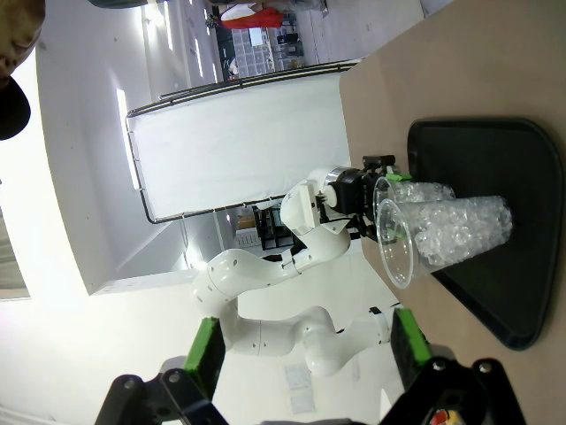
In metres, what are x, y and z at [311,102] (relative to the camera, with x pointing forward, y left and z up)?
(2.205, -0.211, 0.874)

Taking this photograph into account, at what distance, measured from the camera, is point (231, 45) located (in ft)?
22.42

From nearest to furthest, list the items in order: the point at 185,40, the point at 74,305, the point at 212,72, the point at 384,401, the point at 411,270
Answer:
the point at 411,270, the point at 384,401, the point at 74,305, the point at 185,40, the point at 212,72

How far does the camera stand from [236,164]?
7.560 ft

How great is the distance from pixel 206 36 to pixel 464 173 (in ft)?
26.47

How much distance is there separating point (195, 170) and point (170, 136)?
336 millimetres

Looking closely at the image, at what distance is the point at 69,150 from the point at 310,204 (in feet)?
8.02

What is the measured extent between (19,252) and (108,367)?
49.15 inches

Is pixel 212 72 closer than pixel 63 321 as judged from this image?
No

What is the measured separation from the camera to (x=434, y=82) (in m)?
0.39

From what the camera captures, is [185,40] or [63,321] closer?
[63,321]

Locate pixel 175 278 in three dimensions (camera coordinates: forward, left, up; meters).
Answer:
(2.188, 0.781, -0.413)

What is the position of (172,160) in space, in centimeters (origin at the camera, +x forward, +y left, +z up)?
(232.8, 86.2, 47.3)

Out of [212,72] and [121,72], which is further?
[212,72]

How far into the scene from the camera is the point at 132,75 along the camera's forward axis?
129.09 inches

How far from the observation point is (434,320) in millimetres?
550

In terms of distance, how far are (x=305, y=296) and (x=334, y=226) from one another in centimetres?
146.1

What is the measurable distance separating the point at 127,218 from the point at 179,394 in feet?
10.76

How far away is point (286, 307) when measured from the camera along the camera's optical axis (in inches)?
78.92

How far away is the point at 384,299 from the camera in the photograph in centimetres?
202.2

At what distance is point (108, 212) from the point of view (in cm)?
263.3

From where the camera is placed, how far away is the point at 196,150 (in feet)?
7.53

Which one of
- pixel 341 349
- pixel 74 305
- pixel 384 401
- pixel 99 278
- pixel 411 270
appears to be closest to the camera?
pixel 411 270
